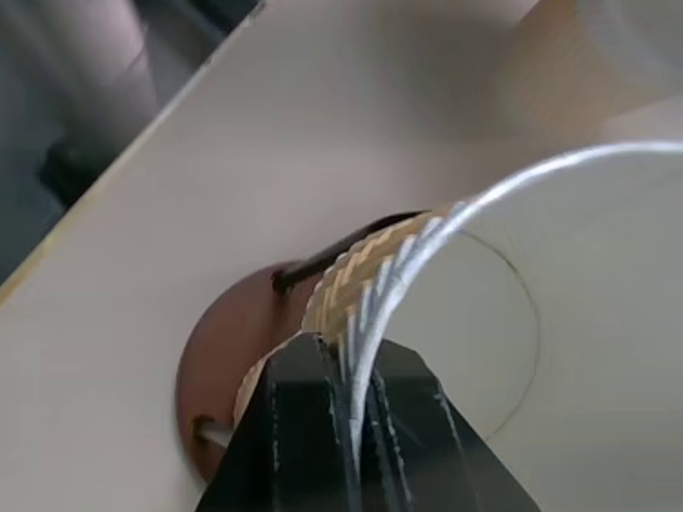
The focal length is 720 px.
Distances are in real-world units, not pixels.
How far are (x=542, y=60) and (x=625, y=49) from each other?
0.04 m

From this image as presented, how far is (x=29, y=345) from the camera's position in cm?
24.8

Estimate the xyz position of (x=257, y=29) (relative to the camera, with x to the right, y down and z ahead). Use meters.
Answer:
(-0.035, -0.093, 0.298)

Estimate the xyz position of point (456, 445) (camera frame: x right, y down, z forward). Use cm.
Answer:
(1.1, 1.8, 6.8)

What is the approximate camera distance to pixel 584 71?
0.28 m

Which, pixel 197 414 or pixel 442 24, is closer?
pixel 197 414

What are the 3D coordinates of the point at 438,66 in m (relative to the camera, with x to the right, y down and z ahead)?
(0.042, -0.082, 0.323)

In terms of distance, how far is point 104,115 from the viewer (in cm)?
53.4

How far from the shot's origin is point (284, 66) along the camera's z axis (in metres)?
0.30

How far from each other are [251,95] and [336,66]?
40 millimetres

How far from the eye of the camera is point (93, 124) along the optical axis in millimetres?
544

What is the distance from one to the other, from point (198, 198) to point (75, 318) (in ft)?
0.22

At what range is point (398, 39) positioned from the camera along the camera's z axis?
1.046ft

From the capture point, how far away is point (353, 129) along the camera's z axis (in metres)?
0.30

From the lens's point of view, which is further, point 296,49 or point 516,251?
point 296,49

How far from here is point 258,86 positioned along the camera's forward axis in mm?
293

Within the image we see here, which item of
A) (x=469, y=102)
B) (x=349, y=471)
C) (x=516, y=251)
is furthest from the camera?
(x=469, y=102)

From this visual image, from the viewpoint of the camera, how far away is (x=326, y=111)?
0.30 meters

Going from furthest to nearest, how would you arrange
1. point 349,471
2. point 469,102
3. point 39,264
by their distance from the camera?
1. point 469,102
2. point 39,264
3. point 349,471

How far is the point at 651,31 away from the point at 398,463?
24.0 centimetres

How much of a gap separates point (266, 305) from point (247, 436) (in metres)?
0.20

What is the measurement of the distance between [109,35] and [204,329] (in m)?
0.30
